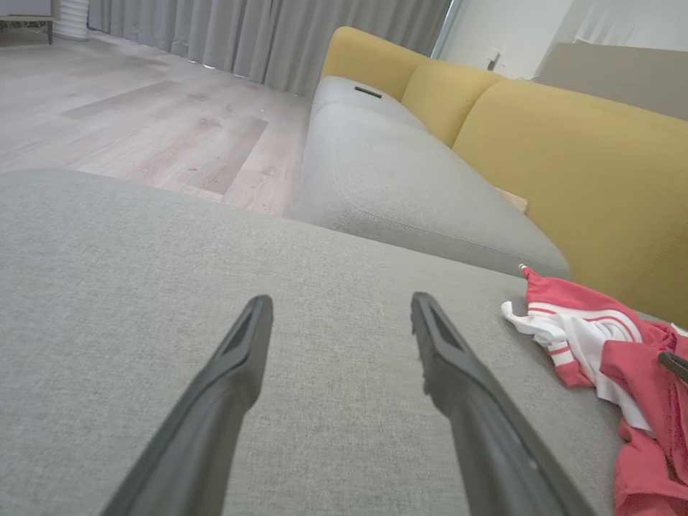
[request] From this vantage point, how far off is the point at [215, 29]?
[reply] Roughly 313 cm.
[request] What depth does the camera see the point at [310, 104] at?
[reply] Looks like 323 cm.
[request] Depth difference? the point at [516, 100] vs. the point at [279, 500].
[reply] 109 cm behind.
[request] Estimate the camera's range to the point at [297, 158].
[reply] Maybe 182 cm.
[request] Q: distance between the point at [65, 426] and the point at [310, 104]?
[reply] They're about 341 cm apart.
[request] depth from camera for the point at [65, 426]
[reply] Close to 15 cm.
[request] What's the depth of the point at [326, 135] in this frame?
[reply] Maybe 105 cm.
